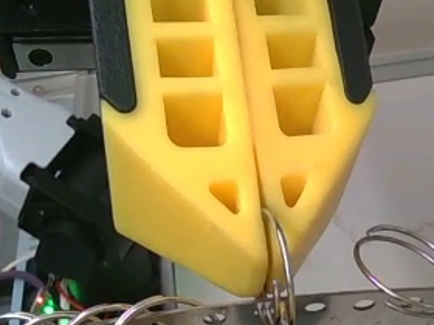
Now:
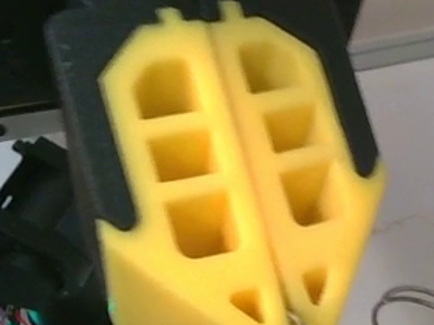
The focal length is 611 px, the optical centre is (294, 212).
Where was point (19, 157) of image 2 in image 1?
[72, 131]
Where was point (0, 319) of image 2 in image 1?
[41, 291]
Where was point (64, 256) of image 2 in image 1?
[107, 225]
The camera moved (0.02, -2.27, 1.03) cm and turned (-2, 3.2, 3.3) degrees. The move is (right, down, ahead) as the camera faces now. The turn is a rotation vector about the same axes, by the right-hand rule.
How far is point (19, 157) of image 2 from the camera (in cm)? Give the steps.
Match in image 1: (72, 131)
Lens distortion: small
Corrected for the turn = (72, 131) rotated by (2, -3.2, -3.3) degrees = (26, 121)
Shift in y = 121 - 157 = -36 px
Pixels from centre = 121 - 212 = -91 px
Depth = (focal length × move down - pixels from centre × move ahead) / shift = (611 × (-2.27) - (-91) × 1.03) / (-36) = (-1386.97 - (-93.73)) / (-36) = -1293.24 / (-36) = 35.9 cm
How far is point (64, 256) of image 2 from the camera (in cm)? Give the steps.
Match in image 1: (107, 225)
Lens distortion: small
Corrected for the turn = (107, 225) rotated by (2, -3.2, -3.3) degrees = (70, 216)
Shift in y = 216 - 256 = -40 px
Pixels from centre = 216 - 212 = 4 px
Depth = (focal length × move down - pixels from centre × move ahead) / shift = (611 × (-2.27) - 4 × 1.03) / (-40) = (-1386.97 - 4.12) / (-40) = -1391.09 / (-40) = 34.8 cm
